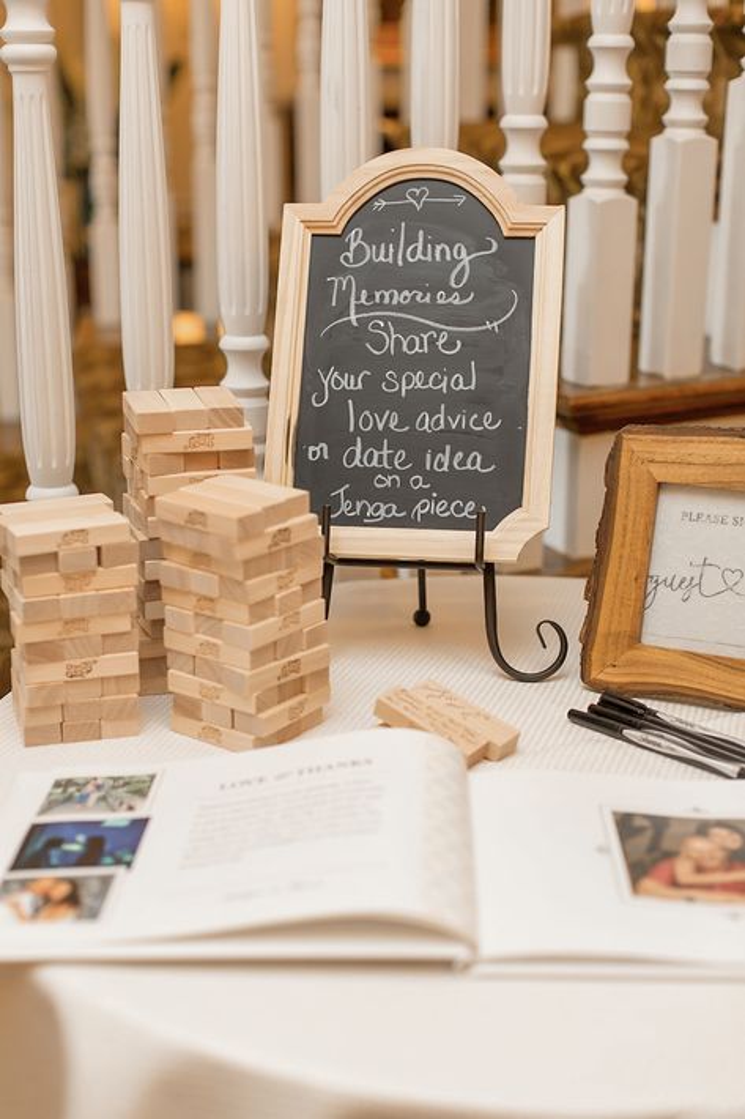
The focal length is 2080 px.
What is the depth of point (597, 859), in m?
1.002
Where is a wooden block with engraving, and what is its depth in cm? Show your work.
Pixel: (449, 721)
Opposite edges: (381, 695), (515, 746)
Size in pixels = √((515 - 381)² + (746 - 695)²) = 143 px
Real size ≈ 7.8 cm
Depth = focal length × real size / size in pixels = 2080 × 7.8 / 143 = 113.5 cm
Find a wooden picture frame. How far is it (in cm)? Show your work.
Pixel: (539, 350)
Opposite edges: (404, 152), (451, 561)
Size in pixels = √((451 - 404)² + (561 - 152)²) = 412 px
Real size ≈ 24.8 cm
Depth = focal length × real size / size in pixels = 2080 × 24.8 / 412 = 125.2 cm
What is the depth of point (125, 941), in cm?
95.8
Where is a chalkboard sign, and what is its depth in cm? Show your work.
Pixel: (418, 360)
Opposite edges: (418, 555), (421, 152)
Size in pixels = √((421 - 418)² + (555 - 152)²) = 403 px
Real size ≈ 24.5 cm
Depth = focal length × real size / size in pixels = 2080 × 24.5 / 403 = 126.5 cm
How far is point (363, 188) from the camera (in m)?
1.275
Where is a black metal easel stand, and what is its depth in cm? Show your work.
Pixel: (422, 596)
Opposite edges: (322, 527), (567, 650)
Size in pixels = √((567 - 322)² + (650 - 527)²) = 274 px
Real size ≈ 16.5 cm
Depth = focal length × real size / size in pixels = 2080 × 16.5 / 274 = 125.3 cm
